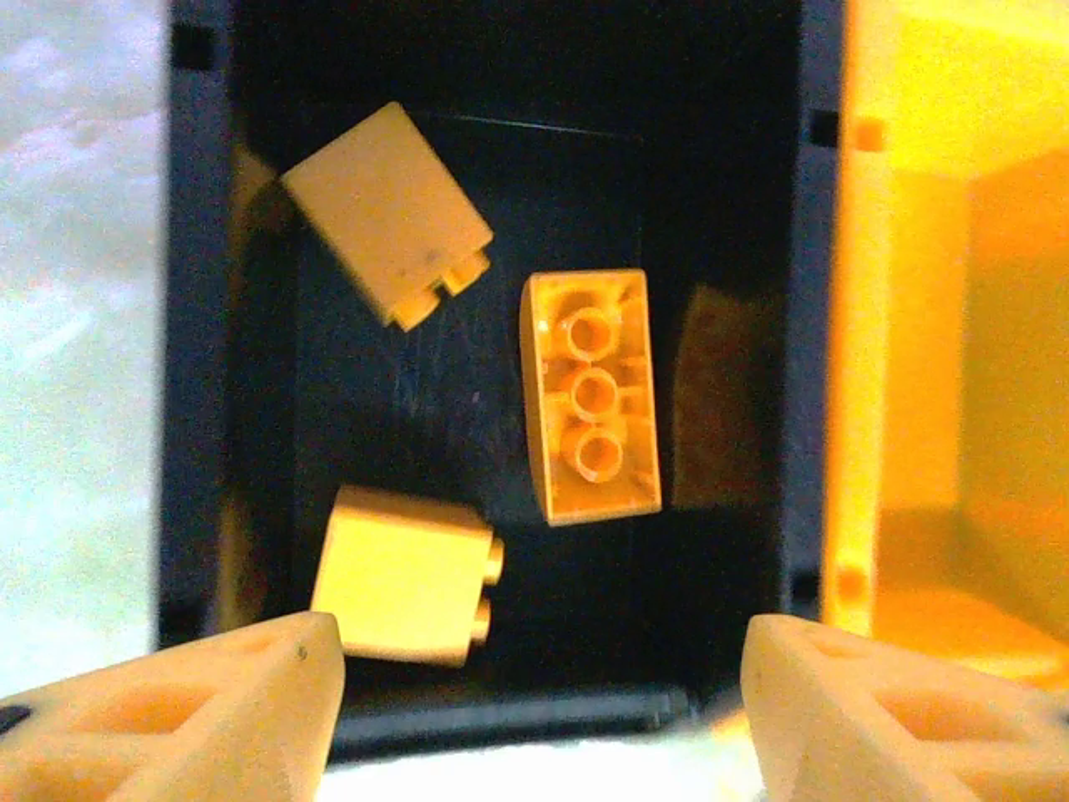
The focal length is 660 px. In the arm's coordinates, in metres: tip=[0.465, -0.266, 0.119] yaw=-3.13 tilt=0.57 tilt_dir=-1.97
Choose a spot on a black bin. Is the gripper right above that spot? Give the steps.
Black bin: pixel (202, 335)
Going straight down, the gripper lands at: (474, 524)
Offset right in the image ~ -0.051 m
Offset up in the image ~ 0.040 m
Image right, in the arm's axes = (cos(yaw), sin(yaw)) = (cos(-3.13), sin(-3.13)) = (-1.000, -0.012)
Image up, in the arm's axes = (-sin(yaw), cos(yaw)) = (0.012, -1.000)
Move = offset right * image right + offset up * image up = -0.051 * (-1.000, -0.012) + 0.040 * (0.012, -1.000) = (0.051, -0.039) m
New position = tip + move = (0.465, -0.266) + (0.051, -0.039) = (0.516, -0.305) m
Length of the move = sqrt(0.051**2 + (-0.039)**2) = 0.064 m
Lined up (within 0.02 m)? 0.064 >= 0.02, so no
